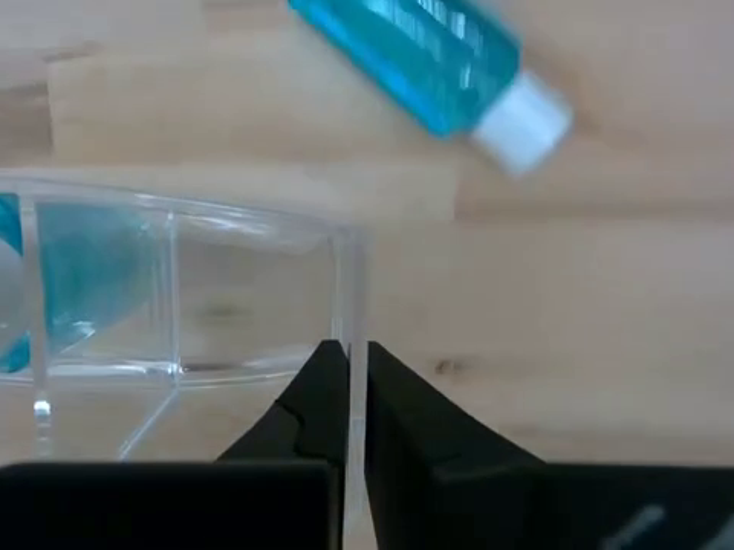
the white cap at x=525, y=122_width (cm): 2.1
